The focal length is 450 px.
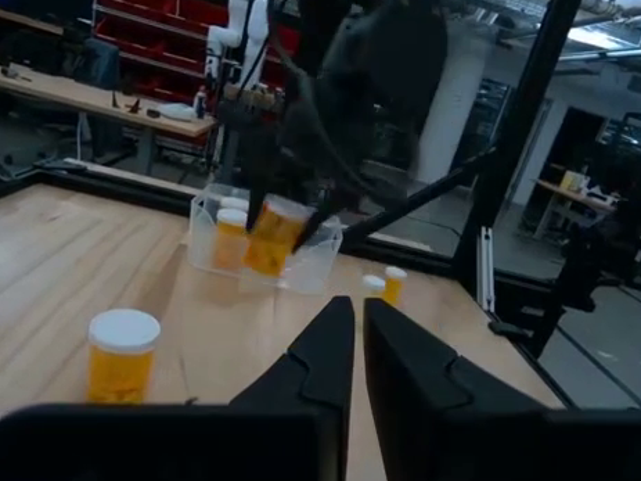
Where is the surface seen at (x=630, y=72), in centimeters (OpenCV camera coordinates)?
(334.6, -180.7, 480.4)

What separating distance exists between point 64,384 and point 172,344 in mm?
97

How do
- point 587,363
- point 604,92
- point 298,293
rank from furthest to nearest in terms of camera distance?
point 604,92, point 587,363, point 298,293

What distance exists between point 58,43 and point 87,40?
164mm

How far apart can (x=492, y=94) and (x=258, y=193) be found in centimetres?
499.4

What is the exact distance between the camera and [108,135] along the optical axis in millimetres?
3412

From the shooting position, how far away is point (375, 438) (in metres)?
0.356

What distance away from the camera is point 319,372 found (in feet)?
0.224

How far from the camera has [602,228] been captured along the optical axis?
75.8cm

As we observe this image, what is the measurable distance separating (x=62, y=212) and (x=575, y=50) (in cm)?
561.0

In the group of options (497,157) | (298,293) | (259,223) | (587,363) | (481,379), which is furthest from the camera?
(587,363)

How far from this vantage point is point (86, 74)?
2.704 m

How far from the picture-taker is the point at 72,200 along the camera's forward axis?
662mm

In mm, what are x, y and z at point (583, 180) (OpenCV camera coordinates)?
(2820, -636, 4780)

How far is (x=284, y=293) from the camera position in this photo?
0.565m

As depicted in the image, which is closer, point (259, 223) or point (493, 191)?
point (259, 223)

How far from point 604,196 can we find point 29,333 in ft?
17.130

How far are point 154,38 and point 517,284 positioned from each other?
352.6 centimetres

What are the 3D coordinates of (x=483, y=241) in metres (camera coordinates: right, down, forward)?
(0.287, 0.003, 0.788)

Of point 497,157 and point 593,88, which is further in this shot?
point 593,88

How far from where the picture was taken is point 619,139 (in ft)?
15.631

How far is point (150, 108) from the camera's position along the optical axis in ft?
7.487

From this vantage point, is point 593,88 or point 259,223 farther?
point 593,88
